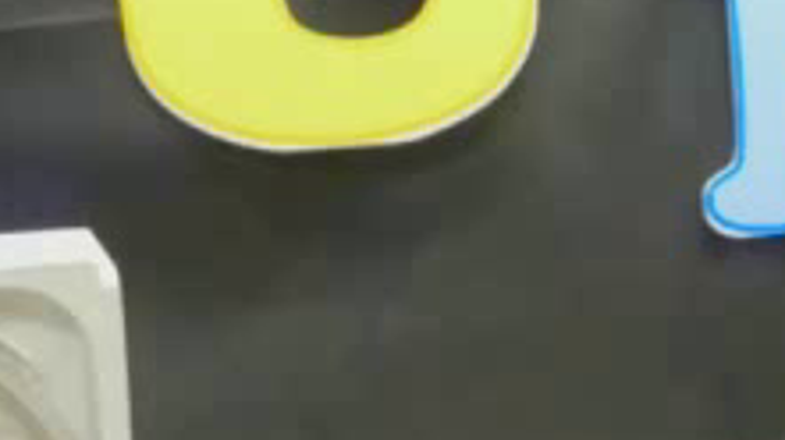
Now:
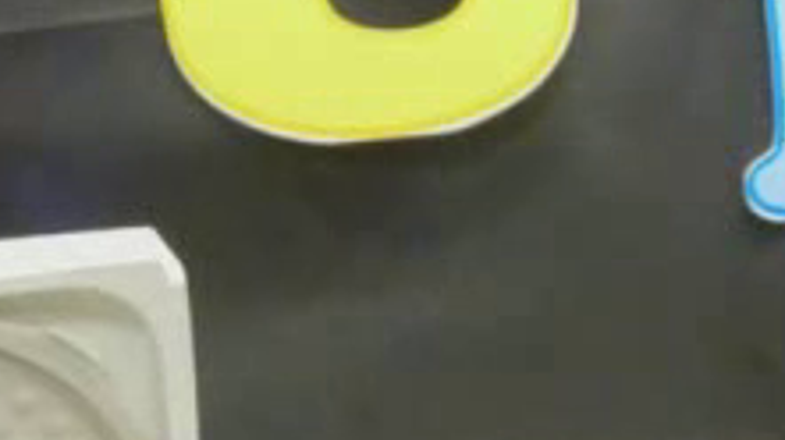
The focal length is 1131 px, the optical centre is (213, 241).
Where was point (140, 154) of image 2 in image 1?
[98, 157]
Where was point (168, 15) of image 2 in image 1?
[128, 20]
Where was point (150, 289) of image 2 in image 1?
[83, 291]
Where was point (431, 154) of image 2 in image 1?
[386, 163]
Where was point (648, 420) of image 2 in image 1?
[599, 433]
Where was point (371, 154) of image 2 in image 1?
[326, 162]
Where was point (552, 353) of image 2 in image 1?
[504, 364]
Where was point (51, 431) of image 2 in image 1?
out of view
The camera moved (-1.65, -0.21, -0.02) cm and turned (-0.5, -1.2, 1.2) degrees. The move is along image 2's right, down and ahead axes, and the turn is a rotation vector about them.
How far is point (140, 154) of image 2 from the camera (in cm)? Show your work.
Match in image 1: (98, 157)
Lens distortion: too large to triangulate
Depth by eye ≈ 84.8 cm
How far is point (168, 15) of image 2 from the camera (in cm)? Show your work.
Match in image 1: (128, 20)
Lens distortion: too large to triangulate
Depth by eye ≈ 83.1 cm
